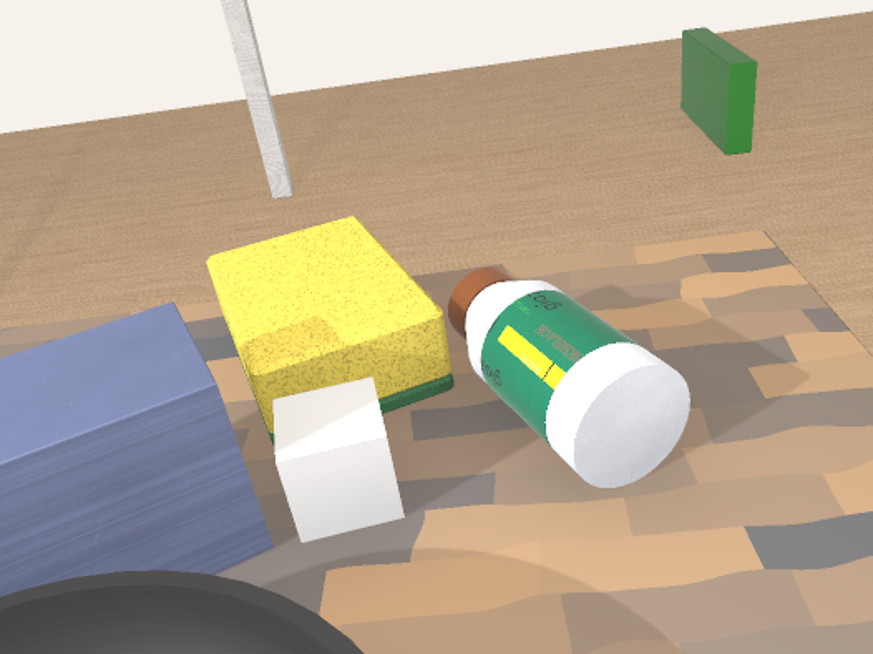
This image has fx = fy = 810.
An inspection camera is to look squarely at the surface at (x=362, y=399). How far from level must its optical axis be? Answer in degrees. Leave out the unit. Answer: 90
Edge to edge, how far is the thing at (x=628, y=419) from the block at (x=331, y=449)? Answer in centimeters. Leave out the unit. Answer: 3.8
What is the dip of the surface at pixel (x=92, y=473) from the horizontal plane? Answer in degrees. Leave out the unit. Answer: 90
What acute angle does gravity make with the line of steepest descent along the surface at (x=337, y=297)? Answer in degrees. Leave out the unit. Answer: 90
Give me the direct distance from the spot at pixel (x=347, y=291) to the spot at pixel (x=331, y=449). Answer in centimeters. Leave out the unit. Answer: 9.2
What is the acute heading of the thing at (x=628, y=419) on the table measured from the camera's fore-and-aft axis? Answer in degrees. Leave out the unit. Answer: 20
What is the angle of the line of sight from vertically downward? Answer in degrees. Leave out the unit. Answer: 60
